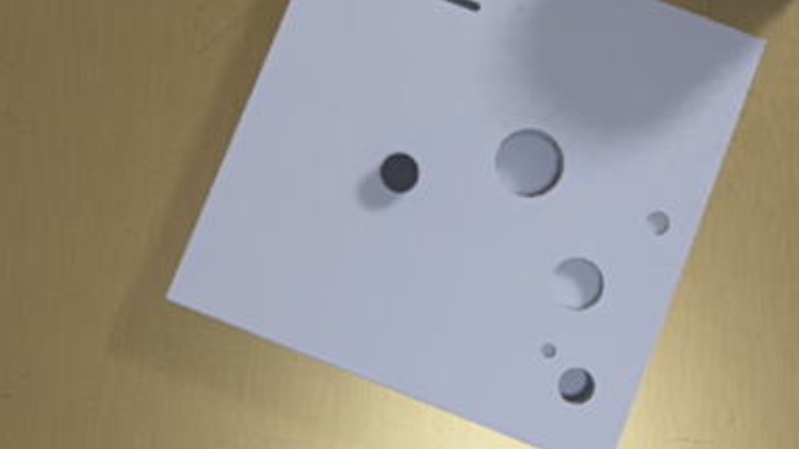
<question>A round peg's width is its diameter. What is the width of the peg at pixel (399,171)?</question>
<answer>Approximately 1.8 cm</answer>
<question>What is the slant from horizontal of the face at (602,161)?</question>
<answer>Approximately 0 degrees</answer>
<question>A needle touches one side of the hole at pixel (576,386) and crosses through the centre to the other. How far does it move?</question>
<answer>Approximately 1.7 cm</answer>
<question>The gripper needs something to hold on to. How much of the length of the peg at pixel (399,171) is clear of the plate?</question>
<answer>Approximately 0.7 cm</answer>
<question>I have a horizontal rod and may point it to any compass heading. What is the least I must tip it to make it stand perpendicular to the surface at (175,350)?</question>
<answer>Approximately 90 degrees</answer>
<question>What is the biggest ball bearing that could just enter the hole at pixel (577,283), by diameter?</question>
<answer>Approximately 2.4 cm</answer>
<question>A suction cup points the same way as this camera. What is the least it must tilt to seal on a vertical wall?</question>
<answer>Approximately 85 degrees</answer>
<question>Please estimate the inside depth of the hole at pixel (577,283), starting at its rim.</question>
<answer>Approximately 0.6 cm</answer>
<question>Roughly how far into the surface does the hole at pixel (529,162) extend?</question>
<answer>Approximately 1.4 cm</answer>
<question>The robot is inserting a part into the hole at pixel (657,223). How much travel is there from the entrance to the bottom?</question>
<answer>Approximately 0.4 cm</answer>
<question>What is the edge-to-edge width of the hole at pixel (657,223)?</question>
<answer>Approximately 1.1 cm</answer>
